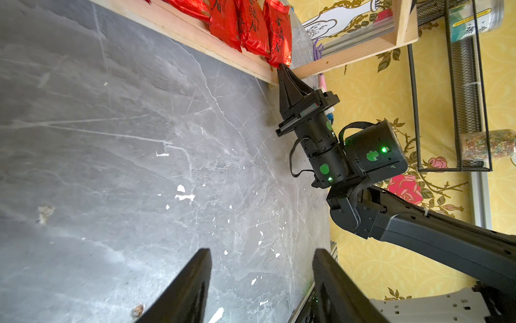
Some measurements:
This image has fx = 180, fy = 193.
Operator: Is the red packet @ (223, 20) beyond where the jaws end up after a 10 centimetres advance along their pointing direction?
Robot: Yes.
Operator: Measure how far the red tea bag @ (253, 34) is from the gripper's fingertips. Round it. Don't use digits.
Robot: Twenty-five centimetres.
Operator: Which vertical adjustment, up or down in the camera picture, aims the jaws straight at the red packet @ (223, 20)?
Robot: Up.
